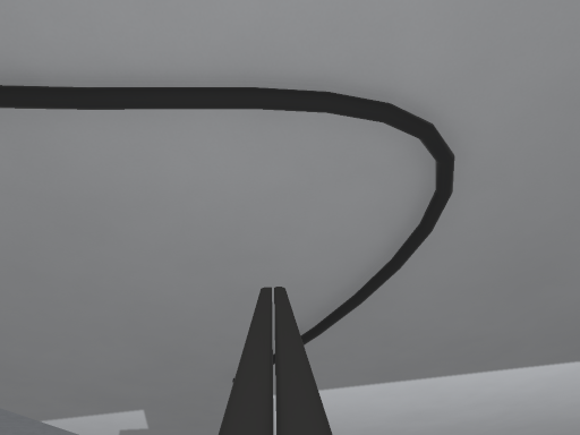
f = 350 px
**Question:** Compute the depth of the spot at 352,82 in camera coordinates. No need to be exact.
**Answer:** 102 mm from the camera.

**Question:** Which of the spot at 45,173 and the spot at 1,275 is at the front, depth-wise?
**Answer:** The nearer one is the spot at 45,173.

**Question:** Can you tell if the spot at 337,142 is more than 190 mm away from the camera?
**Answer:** No.

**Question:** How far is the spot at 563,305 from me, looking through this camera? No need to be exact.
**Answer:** 218 mm or so.

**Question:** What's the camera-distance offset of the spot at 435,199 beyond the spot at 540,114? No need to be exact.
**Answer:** by 20 mm

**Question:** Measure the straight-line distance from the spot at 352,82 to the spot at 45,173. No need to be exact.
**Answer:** 105 mm or so.

